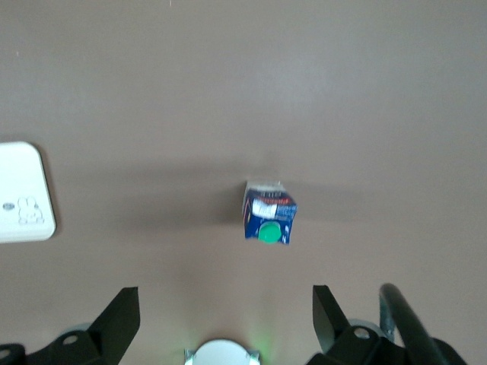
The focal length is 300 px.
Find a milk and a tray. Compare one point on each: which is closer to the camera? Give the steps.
Milk: at (268, 211), depth ≈ 43.8 cm
Tray: at (23, 191), depth ≈ 64.9 cm
Depths: 43.8 < 64.9
Answer: milk
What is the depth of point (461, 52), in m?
0.566
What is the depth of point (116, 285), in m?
0.701
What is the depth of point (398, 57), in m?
0.572
